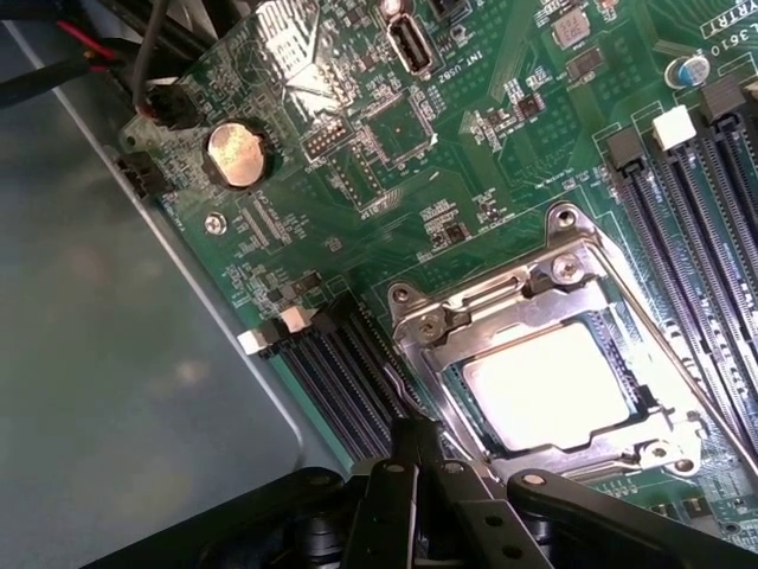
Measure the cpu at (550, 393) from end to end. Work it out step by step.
True size: about 4.3 cm
Endpoints: (486, 420), (610, 368)
Apparent size = sqrt((610 - 486)^2 + (420 - 368)^2) = 134 px
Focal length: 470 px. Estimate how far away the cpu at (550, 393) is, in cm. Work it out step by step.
Depth = focal length * true size / apparent size = 470 * 4.3 / 134 = 15.1 cm
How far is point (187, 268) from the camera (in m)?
0.17
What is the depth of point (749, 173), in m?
0.12
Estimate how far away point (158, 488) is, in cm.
12.9
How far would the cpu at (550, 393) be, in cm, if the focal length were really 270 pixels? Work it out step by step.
Depth = focal length * true size / apparent size = 270 * 4.3 / 134 = 8.7 cm
